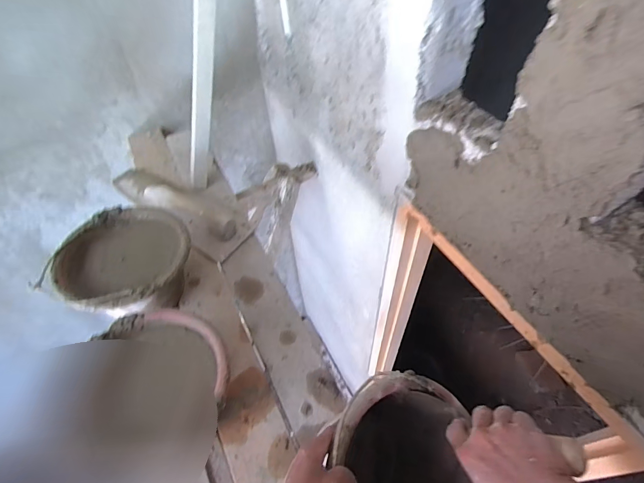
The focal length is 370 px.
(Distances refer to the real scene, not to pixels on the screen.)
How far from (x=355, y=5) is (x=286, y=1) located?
0.377m

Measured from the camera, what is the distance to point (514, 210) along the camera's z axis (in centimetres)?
53.4

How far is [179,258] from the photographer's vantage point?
764mm

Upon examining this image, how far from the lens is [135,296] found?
68.9 centimetres

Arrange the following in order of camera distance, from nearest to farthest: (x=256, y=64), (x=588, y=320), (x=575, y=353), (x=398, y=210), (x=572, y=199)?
(x=572, y=199) → (x=588, y=320) → (x=575, y=353) → (x=398, y=210) → (x=256, y=64)

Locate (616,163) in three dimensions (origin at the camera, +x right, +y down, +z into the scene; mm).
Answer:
(313, -83, 391)

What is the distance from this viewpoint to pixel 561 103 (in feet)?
1.359

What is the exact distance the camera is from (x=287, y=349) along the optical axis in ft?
2.537

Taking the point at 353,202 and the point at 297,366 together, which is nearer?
the point at 297,366

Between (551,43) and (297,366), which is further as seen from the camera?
(297,366)

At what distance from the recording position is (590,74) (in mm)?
373

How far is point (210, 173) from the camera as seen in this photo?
1093 mm

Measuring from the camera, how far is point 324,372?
74.3 centimetres

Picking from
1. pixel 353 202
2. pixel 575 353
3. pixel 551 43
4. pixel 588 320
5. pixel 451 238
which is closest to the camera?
pixel 551 43

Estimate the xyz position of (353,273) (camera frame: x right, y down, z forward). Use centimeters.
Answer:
(12.1, 12.1, 138.9)

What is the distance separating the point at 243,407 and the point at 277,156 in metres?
1.198

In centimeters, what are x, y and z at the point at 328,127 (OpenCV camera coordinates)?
(1.9, -32.0, 102.7)

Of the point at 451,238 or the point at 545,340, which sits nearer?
the point at 545,340

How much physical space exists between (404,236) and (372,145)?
23.0cm

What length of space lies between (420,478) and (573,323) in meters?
0.323

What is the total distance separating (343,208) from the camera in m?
1.198

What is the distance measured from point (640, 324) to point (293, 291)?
2.342 metres

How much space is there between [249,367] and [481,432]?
1.658 ft
